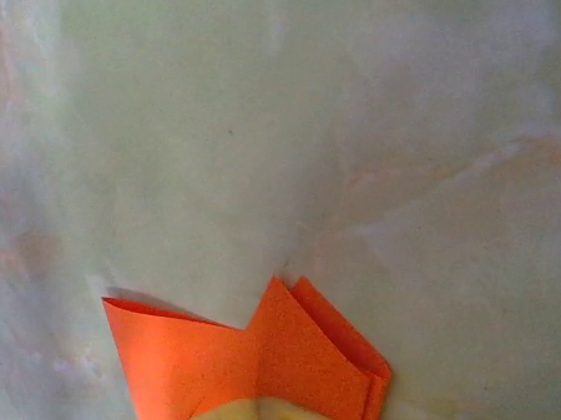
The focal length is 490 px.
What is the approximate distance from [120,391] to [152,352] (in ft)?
0.116

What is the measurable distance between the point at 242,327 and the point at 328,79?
0.049 meters

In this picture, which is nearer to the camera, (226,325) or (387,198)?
(387,198)

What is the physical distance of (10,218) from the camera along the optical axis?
0.489 ft

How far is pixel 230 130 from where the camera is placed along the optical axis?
0.077 m

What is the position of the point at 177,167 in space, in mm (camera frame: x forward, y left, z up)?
(88, 19, 8)

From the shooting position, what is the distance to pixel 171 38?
0.259 ft

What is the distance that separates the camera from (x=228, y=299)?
0.295 feet

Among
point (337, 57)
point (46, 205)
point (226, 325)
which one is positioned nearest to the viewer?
point (337, 57)

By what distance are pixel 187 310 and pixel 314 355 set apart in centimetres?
3.3

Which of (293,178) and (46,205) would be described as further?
(46,205)

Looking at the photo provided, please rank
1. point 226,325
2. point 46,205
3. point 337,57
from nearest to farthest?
point 337,57
point 226,325
point 46,205

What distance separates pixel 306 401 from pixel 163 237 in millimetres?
42

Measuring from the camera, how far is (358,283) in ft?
0.229

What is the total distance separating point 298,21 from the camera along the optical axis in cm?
6.4

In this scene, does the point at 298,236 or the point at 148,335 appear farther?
the point at 148,335

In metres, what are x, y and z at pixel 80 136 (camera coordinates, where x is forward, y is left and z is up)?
(0.107, 0.045, 0.016)

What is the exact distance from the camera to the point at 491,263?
0.057 meters

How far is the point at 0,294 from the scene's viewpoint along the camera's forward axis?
0.182 meters

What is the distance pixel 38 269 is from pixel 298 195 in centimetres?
11.1

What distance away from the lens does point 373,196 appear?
6.4 cm

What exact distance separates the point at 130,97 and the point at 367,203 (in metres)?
0.051

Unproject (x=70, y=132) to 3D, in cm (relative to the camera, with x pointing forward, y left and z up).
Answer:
(10.9, 4.8, 1.8)
